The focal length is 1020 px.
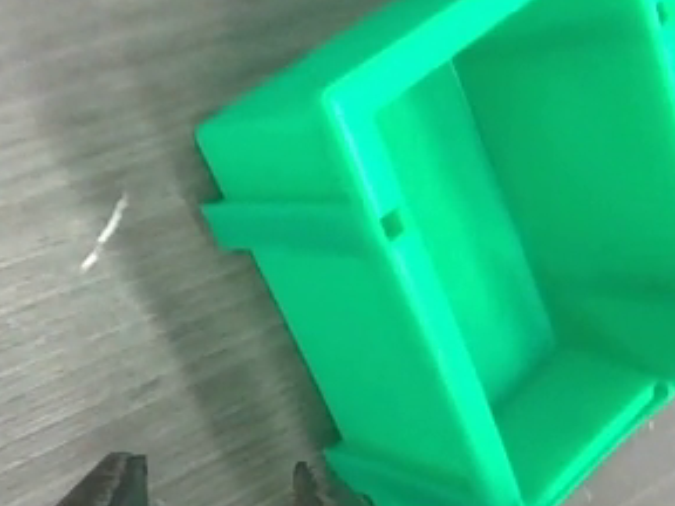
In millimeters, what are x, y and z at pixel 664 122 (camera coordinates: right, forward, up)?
(90, 298, 35)

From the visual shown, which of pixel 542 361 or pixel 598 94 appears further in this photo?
pixel 542 361

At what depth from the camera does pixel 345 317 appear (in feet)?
0.893

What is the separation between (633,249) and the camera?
33.3 centimetres

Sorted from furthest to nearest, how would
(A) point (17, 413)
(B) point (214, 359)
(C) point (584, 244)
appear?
1. (C) point (584, 244)
2. (B) point (214, 359)
3. (A) point (17, 413)

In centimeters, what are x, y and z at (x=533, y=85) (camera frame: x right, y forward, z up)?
(5.9, 32.6, 5.1)

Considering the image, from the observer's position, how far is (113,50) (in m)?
0.275

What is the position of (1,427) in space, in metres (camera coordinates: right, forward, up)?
(-0.089, 0.257, -0.046)

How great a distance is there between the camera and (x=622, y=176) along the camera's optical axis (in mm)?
319

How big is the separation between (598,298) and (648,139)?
72 millimetres

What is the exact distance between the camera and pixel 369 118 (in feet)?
0.752

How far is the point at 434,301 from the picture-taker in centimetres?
24.3

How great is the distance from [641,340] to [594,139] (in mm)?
79

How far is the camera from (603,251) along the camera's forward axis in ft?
1.129

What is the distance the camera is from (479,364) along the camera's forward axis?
365mm

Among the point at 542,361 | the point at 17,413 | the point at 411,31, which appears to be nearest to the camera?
the point at 411,31

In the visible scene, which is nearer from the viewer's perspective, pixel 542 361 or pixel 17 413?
pixel 17 413

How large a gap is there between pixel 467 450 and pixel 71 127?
0.133 m

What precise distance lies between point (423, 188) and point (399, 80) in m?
0.110

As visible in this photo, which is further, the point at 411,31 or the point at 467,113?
the point at 467,113

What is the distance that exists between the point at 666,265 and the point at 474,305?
6.5cm

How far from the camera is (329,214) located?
243 mm

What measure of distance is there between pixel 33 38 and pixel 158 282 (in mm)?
73
